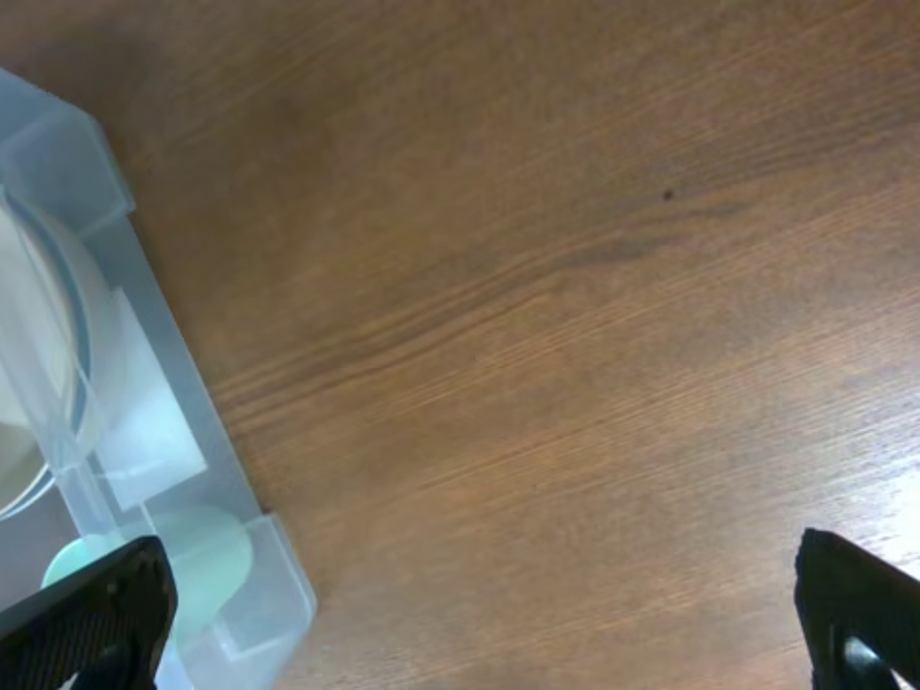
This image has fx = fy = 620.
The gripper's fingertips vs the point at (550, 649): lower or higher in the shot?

In the shot, the gripper's fingertips appear higher than the point at (550, 649).

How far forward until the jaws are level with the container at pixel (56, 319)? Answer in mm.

Roughly 194 millimetres ahead of the tips.

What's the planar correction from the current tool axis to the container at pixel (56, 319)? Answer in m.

Move 0.195 metres left and 0.039 metres down.

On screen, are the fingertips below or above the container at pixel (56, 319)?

In the image, the fingertips are below the container at pixel (56, 319).

